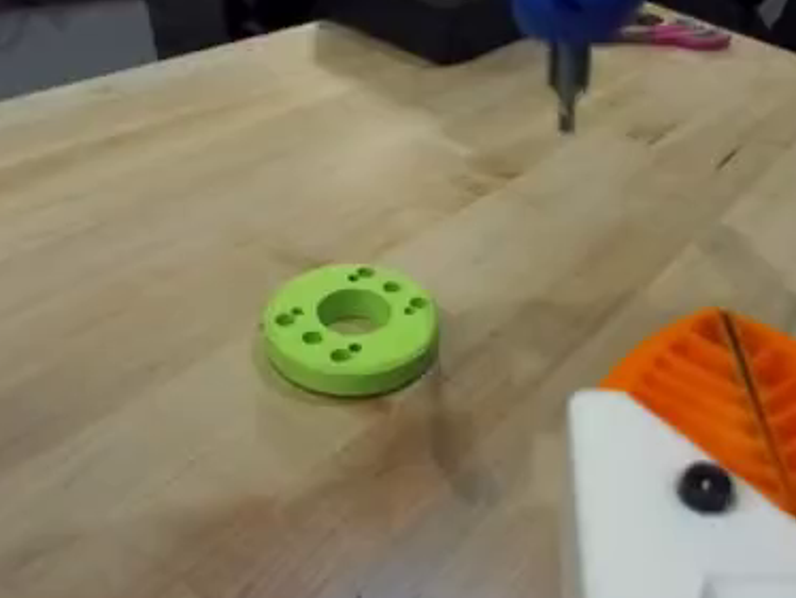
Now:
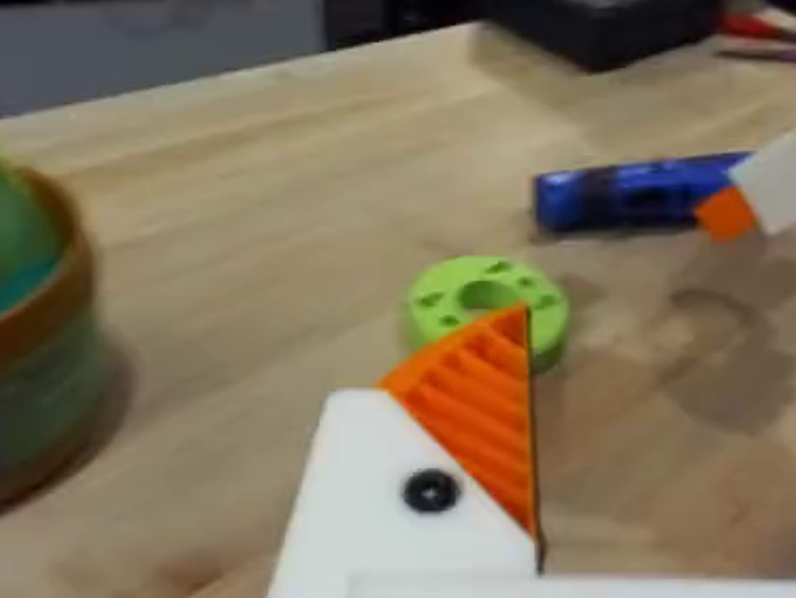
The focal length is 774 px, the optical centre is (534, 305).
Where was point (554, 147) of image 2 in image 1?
[410, 145]
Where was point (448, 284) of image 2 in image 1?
[308, 297]
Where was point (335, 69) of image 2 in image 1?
[163, 79]
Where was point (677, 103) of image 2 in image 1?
[532, 91]
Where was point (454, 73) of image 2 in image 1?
[297, 76]
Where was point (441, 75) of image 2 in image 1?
[283, 79]
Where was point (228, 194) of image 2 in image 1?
[45, 226]
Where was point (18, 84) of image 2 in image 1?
out of view
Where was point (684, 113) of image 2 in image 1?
[539, 101]
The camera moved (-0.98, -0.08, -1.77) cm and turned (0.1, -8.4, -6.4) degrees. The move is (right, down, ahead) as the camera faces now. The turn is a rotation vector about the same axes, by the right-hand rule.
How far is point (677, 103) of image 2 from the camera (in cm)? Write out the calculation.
In image 1: (532, 91)
Lens distortion: small
Without the rotation = (532, 91) rotated by (-0.1, 8.4, 6.4) degrees = (670, 97)
Shift in x = 670 - 677 = -7 px, too small to triangulate
Estimated depth ≈ 72.1 cm
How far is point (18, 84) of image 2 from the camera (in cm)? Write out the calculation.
In image 1: out of view, so can't triangulate
Estimated depth ≈ 133.3 cm
